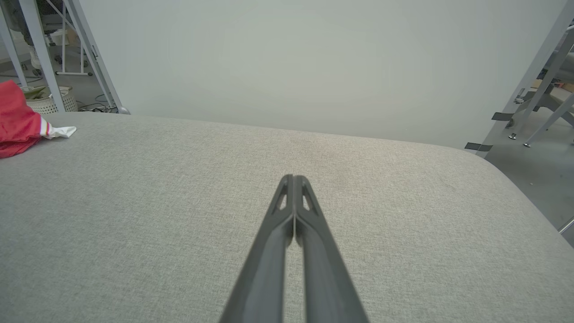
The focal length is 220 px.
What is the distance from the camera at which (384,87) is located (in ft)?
1.811

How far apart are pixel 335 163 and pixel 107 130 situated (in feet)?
1.462

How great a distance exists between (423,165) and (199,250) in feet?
1.217

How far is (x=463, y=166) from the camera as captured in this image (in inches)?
15.43

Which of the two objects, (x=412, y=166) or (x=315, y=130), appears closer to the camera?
(x=412, y=166)

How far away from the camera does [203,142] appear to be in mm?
398

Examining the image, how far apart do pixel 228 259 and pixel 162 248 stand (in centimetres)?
7.2

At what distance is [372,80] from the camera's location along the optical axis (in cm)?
54.8

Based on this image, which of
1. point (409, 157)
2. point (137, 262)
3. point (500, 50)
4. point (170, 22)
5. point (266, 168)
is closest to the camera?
point (137, 262)

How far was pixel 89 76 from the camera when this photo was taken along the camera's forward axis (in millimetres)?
1903

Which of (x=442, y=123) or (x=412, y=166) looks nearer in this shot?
(x=412, y=166)

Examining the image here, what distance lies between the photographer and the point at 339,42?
51.1 centimetres

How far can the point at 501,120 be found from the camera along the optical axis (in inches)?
21.13

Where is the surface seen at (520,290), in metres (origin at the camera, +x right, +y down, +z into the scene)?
(0.242, 0.134, 0.212)

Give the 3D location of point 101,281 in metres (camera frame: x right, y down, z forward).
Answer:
(-0.180, 0.117, 0.204)

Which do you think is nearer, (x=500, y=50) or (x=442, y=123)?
(x=500, y=50)

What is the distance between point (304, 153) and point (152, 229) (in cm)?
24.7

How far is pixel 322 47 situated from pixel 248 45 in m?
0.191

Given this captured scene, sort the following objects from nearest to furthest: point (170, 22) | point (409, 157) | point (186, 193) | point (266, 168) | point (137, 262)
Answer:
point (137, 262) < point (186, 193) < point (266, 168) < point (409, 157) < point (170, 22)

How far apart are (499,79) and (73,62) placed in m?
2.991

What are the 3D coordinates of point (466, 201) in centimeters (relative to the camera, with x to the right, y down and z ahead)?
(26.2, 5.9, 31.4)

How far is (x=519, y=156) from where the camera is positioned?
123.0 centimetres

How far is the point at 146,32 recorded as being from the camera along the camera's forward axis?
601mm
